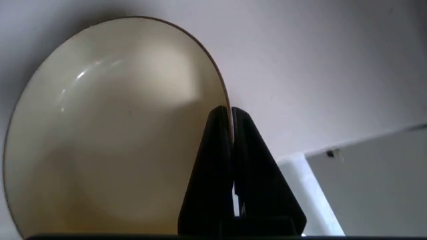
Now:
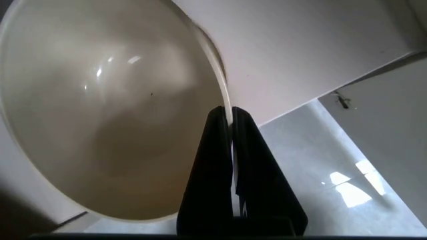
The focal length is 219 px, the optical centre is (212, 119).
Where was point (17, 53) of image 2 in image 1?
out of view
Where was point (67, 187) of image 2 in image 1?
out of view
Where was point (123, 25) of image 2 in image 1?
out of view
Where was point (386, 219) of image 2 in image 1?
out of view
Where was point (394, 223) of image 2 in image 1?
out of view
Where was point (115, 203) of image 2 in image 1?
out of view
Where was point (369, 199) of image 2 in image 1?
out of view
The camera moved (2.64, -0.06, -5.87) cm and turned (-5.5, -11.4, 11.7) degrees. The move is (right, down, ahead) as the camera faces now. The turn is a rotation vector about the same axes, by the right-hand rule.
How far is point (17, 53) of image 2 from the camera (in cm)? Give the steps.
In image 1: out of view, so can't triangulate
Estimated depth ≈ 14.0 cm
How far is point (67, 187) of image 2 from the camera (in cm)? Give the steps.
In image 1: out of view, so can't triangulate
Estimated depth ≈ 15.8 cm
